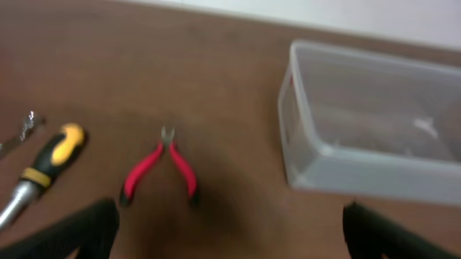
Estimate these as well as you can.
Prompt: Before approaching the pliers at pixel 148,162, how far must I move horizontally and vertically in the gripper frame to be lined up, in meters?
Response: Left: 0.098 meters / down: 0.081 meters

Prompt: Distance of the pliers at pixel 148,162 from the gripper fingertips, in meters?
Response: Approx. 0.202 meters

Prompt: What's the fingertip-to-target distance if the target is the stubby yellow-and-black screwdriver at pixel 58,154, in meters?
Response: Approx. 0.230 meters

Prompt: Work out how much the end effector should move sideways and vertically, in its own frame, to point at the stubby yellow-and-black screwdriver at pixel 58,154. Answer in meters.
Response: Left: 0.179 meters / down: 0.056 meters

